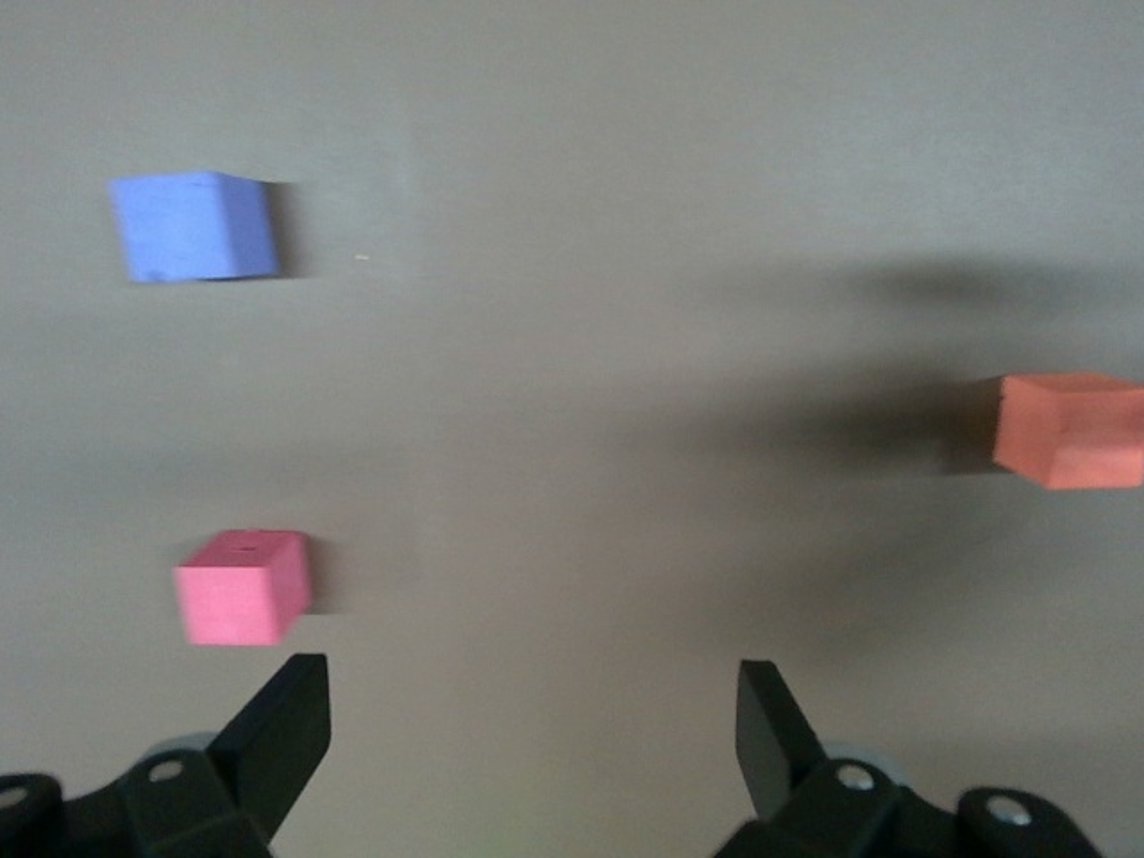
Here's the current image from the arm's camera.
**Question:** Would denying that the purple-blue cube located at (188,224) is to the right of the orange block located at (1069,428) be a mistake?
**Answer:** No.

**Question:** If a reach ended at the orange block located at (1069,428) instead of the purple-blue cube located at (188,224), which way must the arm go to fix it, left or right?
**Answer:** Left.

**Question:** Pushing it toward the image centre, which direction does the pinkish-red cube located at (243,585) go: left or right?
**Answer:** Right.

